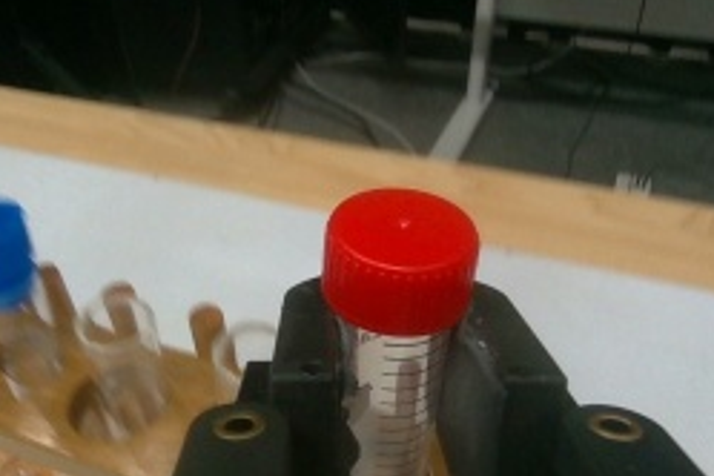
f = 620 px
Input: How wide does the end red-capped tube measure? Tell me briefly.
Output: The end red-capped tube is roughly 1.7 centimetres across.
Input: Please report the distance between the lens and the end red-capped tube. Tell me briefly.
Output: Relative to the camera, the end red-capped tube sits at a depth of 7.1 centimetres.
